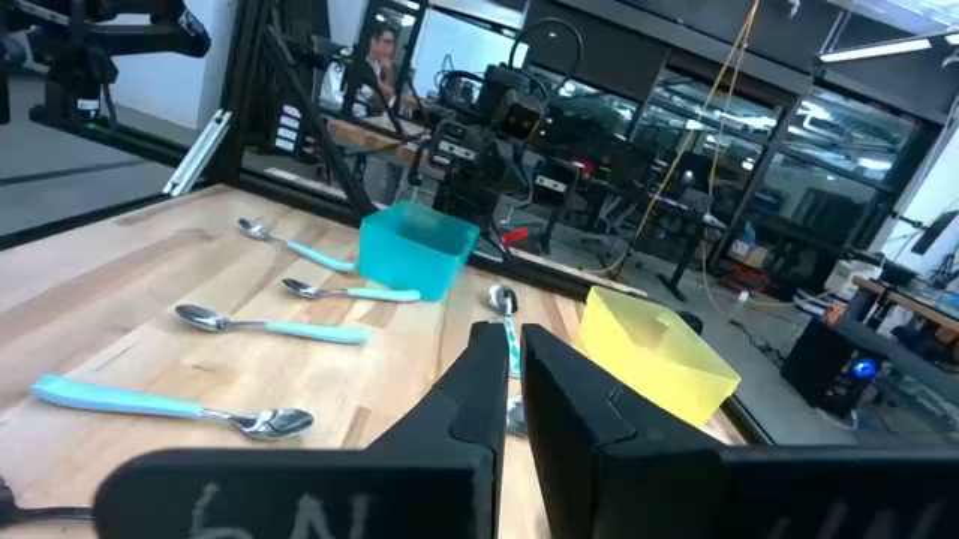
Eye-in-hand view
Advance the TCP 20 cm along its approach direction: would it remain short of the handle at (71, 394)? no
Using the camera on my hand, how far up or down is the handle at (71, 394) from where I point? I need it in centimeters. down: 11.2
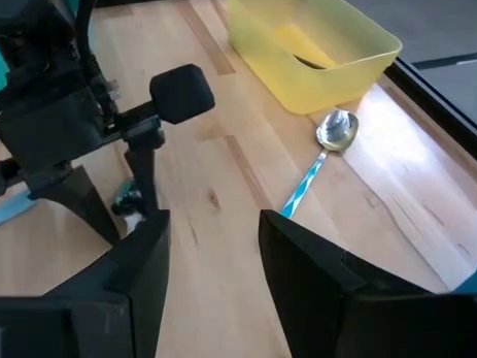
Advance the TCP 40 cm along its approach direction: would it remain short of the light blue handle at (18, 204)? no
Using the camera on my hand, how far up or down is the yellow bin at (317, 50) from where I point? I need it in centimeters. up: 4.9
